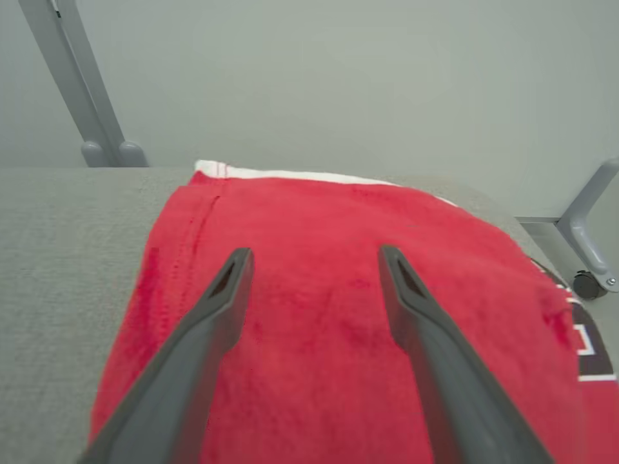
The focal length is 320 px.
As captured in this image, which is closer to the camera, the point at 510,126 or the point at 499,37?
the point at 499,37

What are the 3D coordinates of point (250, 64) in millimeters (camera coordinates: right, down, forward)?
(-90, -260, 488)

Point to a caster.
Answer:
(590, 280)

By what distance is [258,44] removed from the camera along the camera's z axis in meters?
0.468

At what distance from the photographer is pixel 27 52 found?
45.3 cm

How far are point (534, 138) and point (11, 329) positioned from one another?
778 mm

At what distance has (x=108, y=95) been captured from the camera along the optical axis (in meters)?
0.507

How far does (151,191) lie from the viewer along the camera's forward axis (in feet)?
0.916

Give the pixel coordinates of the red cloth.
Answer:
[342,309]

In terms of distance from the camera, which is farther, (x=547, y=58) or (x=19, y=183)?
(x=547, y=58)

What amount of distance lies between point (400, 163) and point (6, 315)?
608 mm

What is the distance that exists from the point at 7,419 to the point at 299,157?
1.764 ft

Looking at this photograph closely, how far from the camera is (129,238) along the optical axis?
23.1 cm

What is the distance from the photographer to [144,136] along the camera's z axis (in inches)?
22.11

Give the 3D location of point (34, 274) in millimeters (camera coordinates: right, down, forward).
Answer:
(-180, 28, 201)

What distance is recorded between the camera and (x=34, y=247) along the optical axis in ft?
0.716

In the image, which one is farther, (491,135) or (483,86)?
(491,135)

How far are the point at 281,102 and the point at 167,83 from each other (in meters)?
0.185

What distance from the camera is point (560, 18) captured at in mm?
458
